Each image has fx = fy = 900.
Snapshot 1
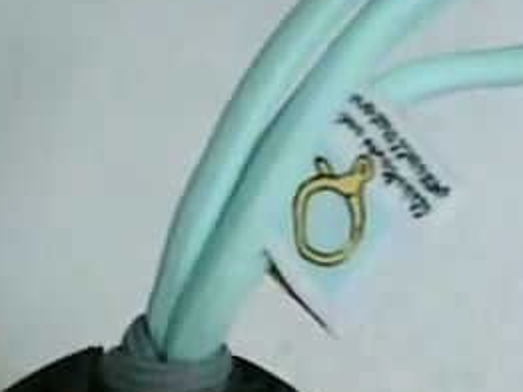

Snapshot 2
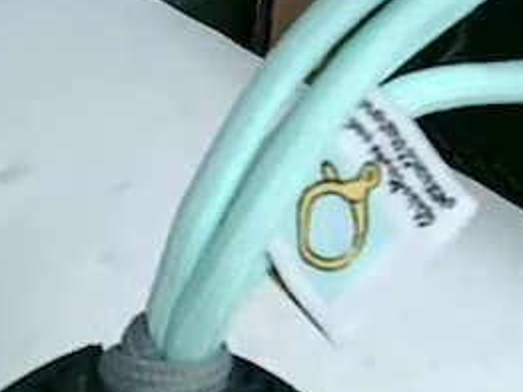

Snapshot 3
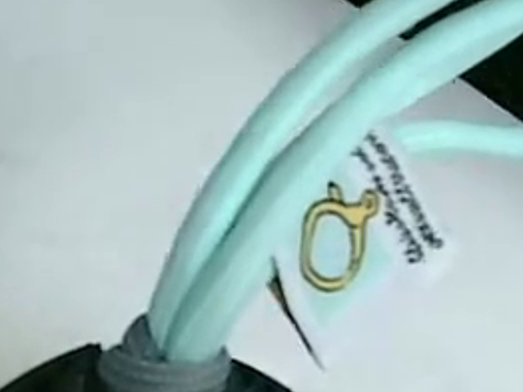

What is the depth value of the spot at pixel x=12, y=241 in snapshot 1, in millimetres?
357 mm
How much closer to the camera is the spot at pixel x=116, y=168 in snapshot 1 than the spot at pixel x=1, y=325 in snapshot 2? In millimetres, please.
90 mm
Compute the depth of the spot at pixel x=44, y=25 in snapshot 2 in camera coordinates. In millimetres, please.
629 mm
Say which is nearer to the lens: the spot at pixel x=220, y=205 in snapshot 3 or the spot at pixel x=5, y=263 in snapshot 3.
The spot at pixel x=220, y=205 in snapshot 3
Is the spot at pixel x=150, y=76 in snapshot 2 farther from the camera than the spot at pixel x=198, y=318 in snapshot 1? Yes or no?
Yes
